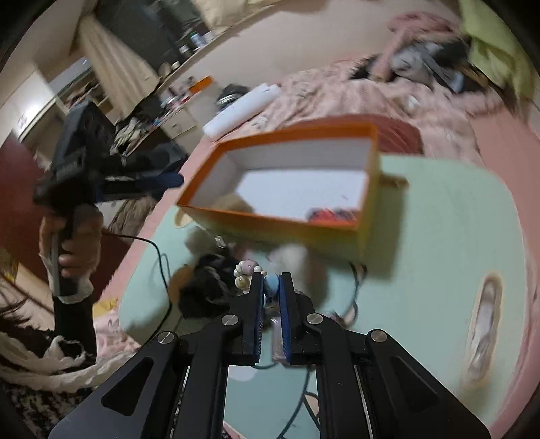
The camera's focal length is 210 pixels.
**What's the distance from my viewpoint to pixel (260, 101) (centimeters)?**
101.3 cm

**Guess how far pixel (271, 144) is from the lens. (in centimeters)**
26.1 cm

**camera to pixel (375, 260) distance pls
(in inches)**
6.6 in

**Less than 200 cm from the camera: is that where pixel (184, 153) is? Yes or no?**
yes

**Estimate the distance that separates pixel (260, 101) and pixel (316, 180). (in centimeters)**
100.2 cm

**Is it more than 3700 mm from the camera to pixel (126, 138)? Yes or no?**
no

